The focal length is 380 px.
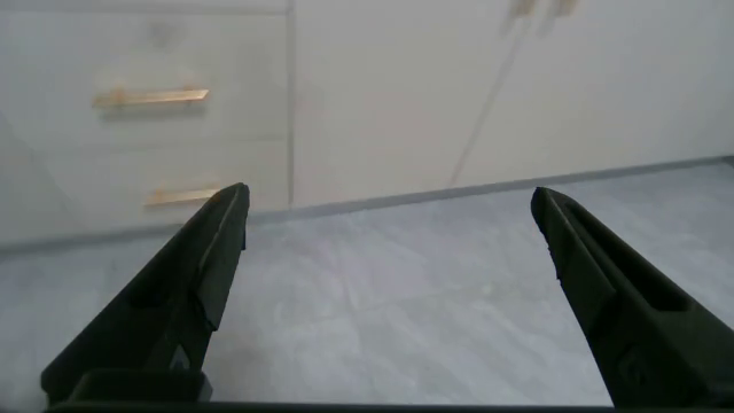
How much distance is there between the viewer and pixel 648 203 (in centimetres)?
121.3

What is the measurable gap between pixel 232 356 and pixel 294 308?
0.517 feet

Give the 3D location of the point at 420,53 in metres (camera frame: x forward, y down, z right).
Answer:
(0.682, -0.276, 0.102)

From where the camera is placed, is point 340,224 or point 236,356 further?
point 340,224

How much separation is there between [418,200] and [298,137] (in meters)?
0.458

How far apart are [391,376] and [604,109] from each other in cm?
84.5

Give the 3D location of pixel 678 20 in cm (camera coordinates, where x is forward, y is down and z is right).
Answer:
(77.3, -38.4, 65.4)

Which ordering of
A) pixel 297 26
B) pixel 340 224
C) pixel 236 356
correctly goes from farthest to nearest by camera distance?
1. pixel 340 224
2. pixel 236 356
3. pixel 297 26

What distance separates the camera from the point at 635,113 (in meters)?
1.007

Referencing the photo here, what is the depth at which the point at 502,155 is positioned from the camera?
999 mm

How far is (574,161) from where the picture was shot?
44.21 inches

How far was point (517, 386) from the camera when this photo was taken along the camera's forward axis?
2.624 ft

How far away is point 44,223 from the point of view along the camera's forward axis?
721 mm

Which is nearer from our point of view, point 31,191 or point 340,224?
point 31,191

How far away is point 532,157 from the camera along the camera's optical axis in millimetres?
1049

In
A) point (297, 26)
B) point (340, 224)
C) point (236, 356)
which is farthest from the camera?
point (340, 224)

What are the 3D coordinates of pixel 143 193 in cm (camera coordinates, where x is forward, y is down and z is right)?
(73.2, -2.2, -43.2)

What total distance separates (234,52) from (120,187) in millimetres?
354

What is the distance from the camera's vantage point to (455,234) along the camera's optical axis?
3.385 ft

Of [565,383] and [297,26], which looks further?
[565,383]

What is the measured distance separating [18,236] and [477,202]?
108.4 cm

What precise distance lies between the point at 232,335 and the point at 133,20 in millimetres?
602

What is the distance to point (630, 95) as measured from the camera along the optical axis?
935 mm
